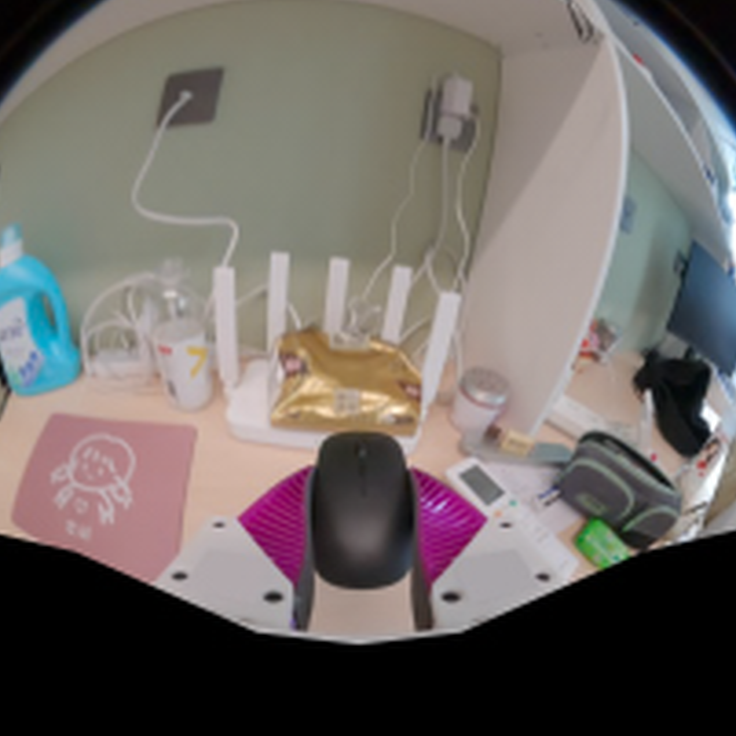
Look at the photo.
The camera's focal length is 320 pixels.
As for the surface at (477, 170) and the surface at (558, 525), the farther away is the surface at (477, 170).
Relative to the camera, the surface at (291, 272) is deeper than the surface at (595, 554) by 8.1 inches.
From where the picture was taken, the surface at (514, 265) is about 15.7 inches away.
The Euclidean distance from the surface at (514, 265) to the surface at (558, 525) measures 13.6 inches.
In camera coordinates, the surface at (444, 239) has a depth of 18.5 inches.
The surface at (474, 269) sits 19.3 inches from the camera.
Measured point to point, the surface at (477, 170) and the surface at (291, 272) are 13.2 inches apart.
